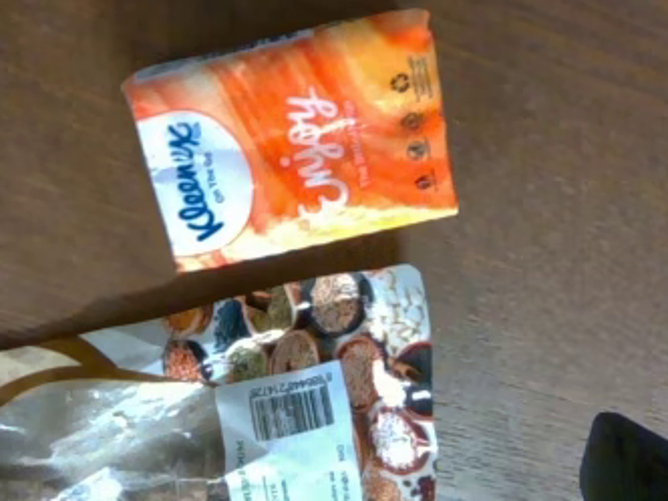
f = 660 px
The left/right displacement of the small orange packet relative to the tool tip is 0.6 cm to the right.
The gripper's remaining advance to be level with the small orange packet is 8.1 cm.
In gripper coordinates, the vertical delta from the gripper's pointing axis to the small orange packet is 2.4 cm up.
